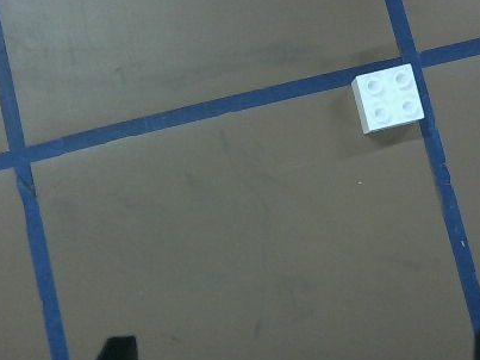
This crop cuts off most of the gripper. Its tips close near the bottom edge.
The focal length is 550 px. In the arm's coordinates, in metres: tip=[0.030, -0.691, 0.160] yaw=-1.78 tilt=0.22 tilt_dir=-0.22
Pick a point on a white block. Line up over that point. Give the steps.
White block: at (387, 100)
Where the gripper would land: (285, 285)
Offset right in the image ≈ 0.058 m
Offset up in the image ≈ 0.102 m
Image right, in the arm's axes = (cos(yaw), sin(yaw)) = (cos(-1.78), sin(-1.78)) = (-0.208, -0.978)
Image up, in the arm's axes = (-sin(yaw), cos(yaw)) = (0.978, -0.208)
Move = offset right × image right + offset up × image up = 0.058 × (-0.208, -0.978) + 0.102 × (0.978, -0.208) = (0.088, -0.078) m
Target = tip + move = (0.030, -0.691) + (0.088, -0.078) = (0.118, -0.769) m
Length of the move = √(0.088² + (-0.078)²) = 0.118 m
Already lined up (within 0.02 m)? 0.118 ≥ 0.02, so no
